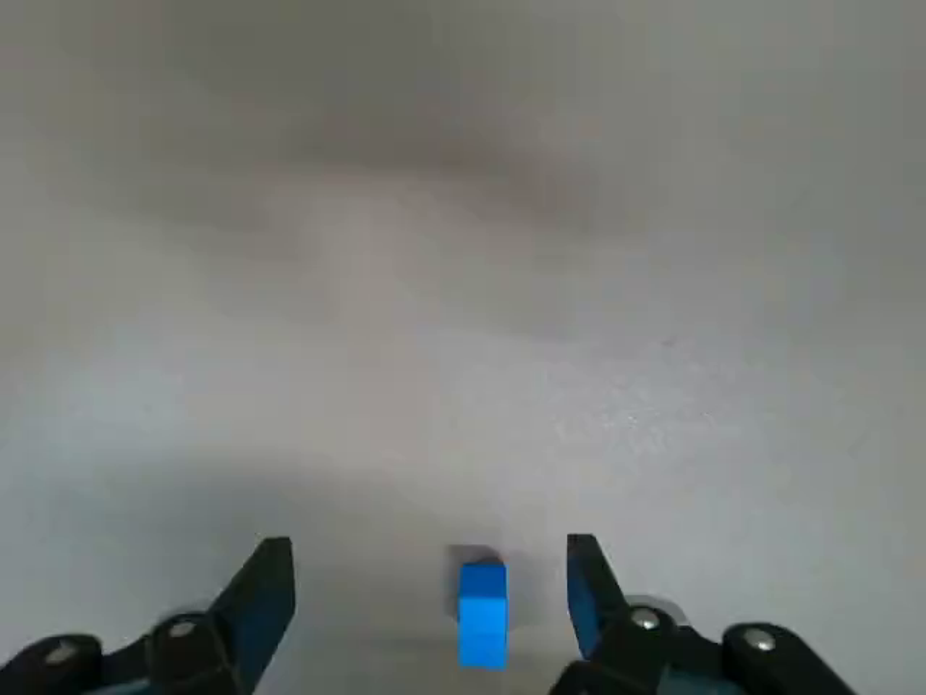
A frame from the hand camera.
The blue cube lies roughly 8cm from the fingertips.
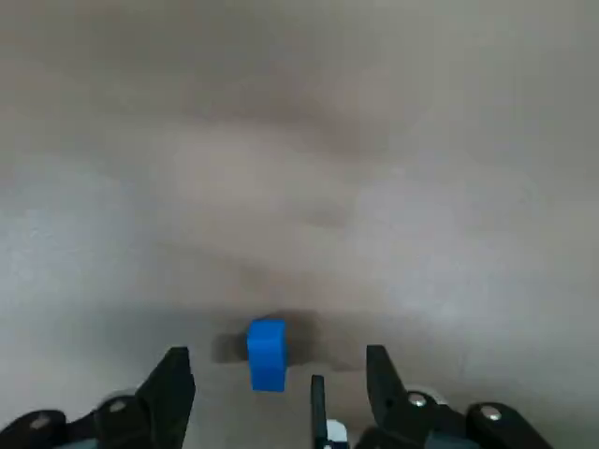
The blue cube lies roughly 4cm from the fingertips.
